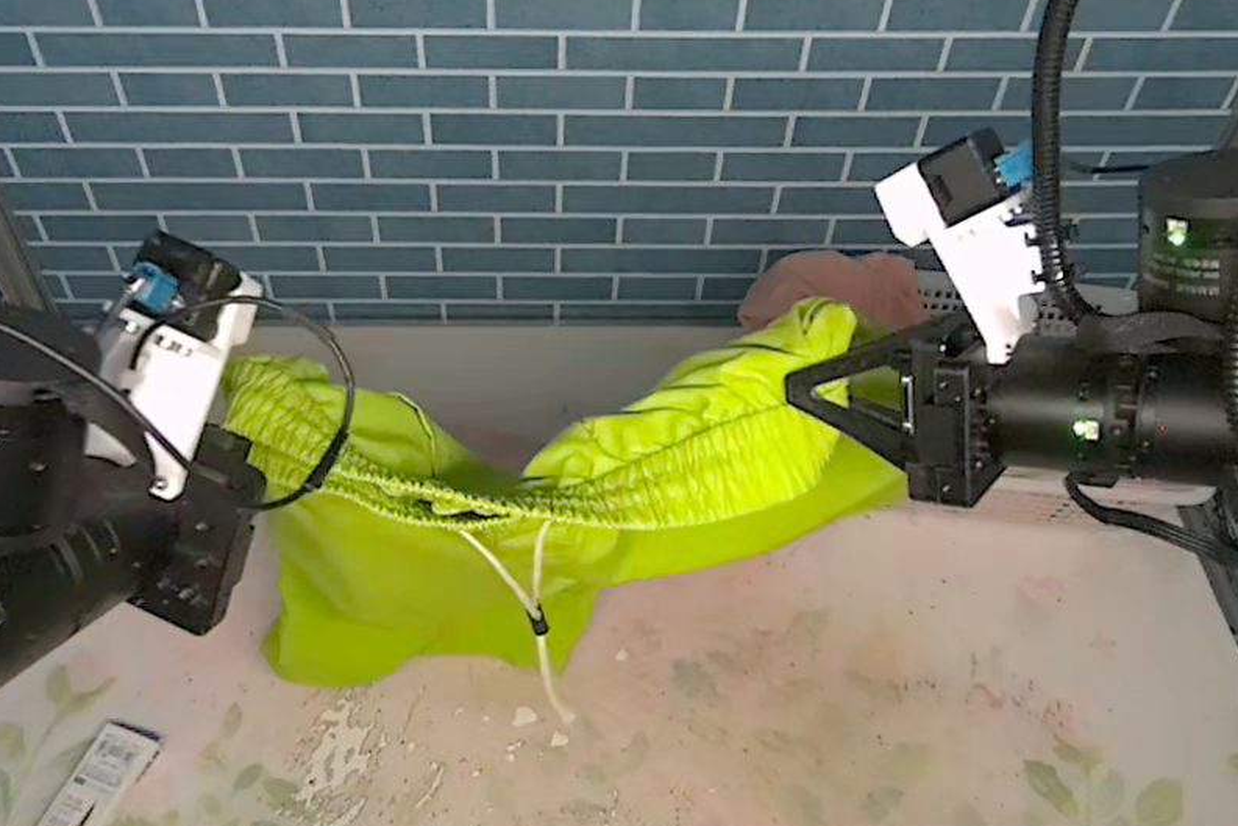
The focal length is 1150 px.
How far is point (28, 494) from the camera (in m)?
0.344
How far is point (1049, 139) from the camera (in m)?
0.442
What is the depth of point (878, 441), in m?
0.527
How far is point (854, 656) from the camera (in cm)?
99.8
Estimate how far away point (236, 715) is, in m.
0.958
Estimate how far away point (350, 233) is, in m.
1.195
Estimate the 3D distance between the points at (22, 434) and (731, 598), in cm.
79.5
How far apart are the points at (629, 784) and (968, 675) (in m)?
0.308
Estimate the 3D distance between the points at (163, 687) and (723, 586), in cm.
49.7
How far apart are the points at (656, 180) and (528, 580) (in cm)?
60.9
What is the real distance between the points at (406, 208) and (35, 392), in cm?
86.7
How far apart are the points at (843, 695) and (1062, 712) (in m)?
0.181
